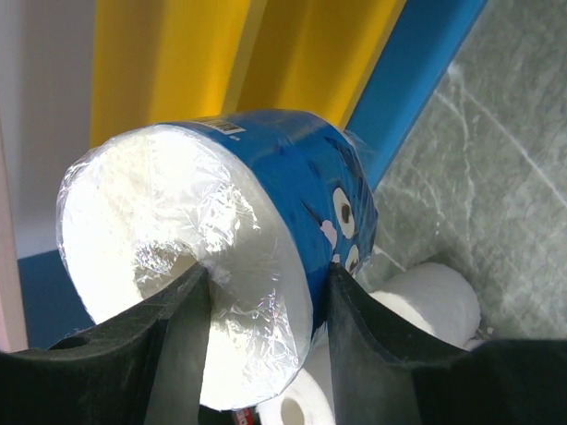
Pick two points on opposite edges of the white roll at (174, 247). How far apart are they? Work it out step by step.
True span ≈ 10.7 cm
Edges: (110, 141), (265, 399)
Span in the image = sqrt((265 - 110)^2 + (399 - 141)^2) = 301 px
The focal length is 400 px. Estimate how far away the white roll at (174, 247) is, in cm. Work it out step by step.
Distance from the camera = focal length * true span / span in the image = 400 * 10.7 / 301 = 14.2 cm
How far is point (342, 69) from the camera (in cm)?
33.9
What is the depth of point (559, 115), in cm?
35.3
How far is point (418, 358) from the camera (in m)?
0.066
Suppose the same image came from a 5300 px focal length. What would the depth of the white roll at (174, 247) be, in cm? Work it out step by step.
Distance from the camera = focal length * true span / span in the image = 5300 * 10.7 / 301 = 188.4 cm
